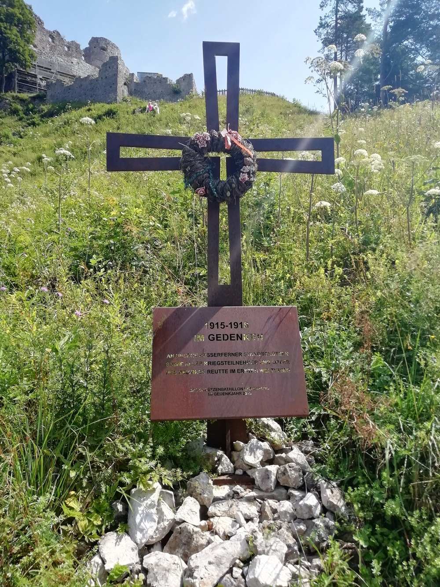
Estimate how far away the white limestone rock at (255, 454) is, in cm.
224.8
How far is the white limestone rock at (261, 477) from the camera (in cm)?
211.3
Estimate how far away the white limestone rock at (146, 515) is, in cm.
181.7
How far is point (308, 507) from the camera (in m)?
1.92
